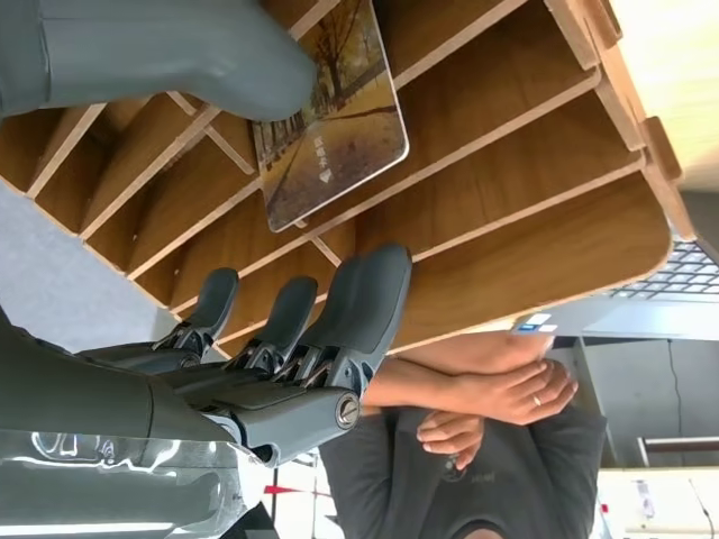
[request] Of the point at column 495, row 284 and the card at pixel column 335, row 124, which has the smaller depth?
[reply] the card at pixel column 335, row 124
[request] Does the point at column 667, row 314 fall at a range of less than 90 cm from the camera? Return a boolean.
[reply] true
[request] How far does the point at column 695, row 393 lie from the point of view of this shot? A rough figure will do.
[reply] ~202 cm
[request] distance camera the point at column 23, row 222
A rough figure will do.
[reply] ~136 cm
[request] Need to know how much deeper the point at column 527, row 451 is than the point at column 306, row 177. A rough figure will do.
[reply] ~68 cm
